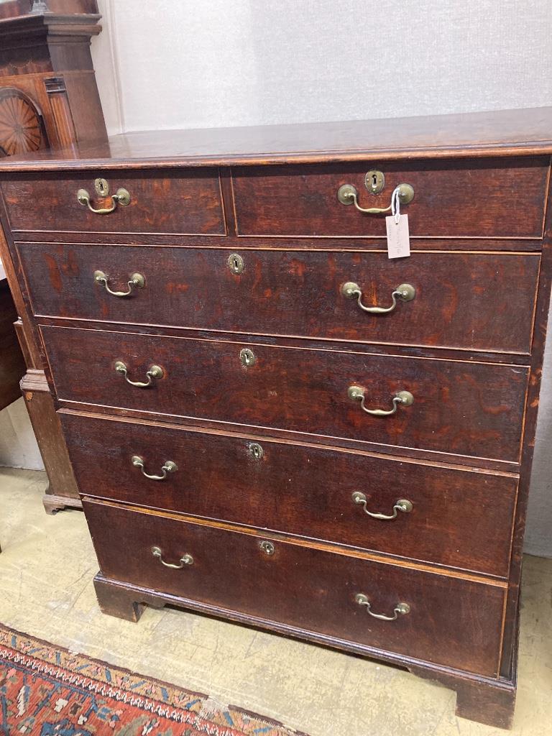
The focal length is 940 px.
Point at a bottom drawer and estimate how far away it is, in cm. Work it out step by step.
Pixel: (305, 587)
Endpoints: (93, 534), (499, 635)
Size in pixels = √((499 − 93)² + (635 − 534)²) = 418 px
Physical size ≈ 92.0 cm
Depth = focal length × physical size / size in pixels = 940 × 92.0 / 418 = 206.9 cm
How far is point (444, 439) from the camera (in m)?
1.780
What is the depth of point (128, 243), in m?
1.854
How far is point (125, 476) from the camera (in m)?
2.148
